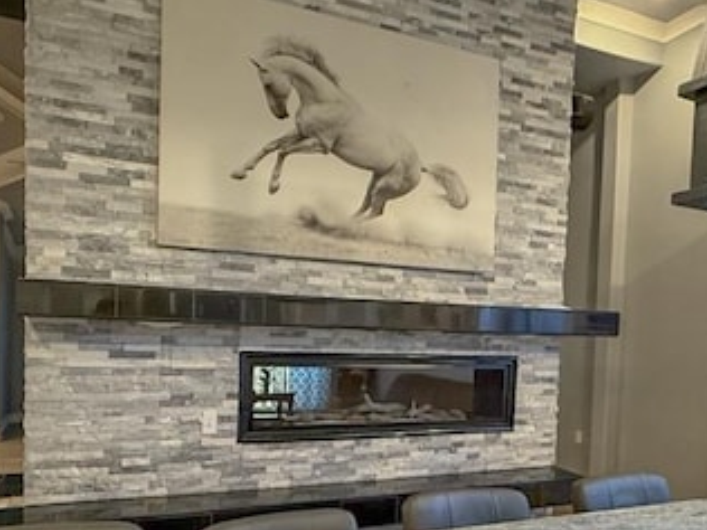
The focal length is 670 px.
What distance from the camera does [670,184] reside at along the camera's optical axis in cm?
454

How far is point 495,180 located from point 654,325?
1.76 m

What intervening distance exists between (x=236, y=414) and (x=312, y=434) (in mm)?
395

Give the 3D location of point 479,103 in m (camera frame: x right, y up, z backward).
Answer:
(0.68, 0.83, -3.68)

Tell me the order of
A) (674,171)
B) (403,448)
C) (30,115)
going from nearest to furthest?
1. (30,115)
2. (403,448)
3. (674,171)

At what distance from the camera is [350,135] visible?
3.37 meters

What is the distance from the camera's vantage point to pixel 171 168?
9.82ft

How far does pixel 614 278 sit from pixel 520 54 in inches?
73.0

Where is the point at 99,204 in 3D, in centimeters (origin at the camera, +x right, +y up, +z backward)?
(-106, 24, -288)

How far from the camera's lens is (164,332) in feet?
9.67

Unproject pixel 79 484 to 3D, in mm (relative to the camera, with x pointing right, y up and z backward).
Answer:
(-1150, -929, -2733)

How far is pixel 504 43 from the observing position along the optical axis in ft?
12.5

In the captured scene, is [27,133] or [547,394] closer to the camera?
[27,133]

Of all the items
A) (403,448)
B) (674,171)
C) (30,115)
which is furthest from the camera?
(674,171)

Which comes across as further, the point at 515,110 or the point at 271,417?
the point at 515,110

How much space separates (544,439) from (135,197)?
252 cm

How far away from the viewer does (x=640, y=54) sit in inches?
184

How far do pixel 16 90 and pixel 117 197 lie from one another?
232 centimetres

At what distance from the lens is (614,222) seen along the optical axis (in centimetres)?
486

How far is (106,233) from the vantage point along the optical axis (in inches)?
113

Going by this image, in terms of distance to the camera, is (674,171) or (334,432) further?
(674,171)

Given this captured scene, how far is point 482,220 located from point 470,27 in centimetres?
102

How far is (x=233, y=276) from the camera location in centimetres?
308
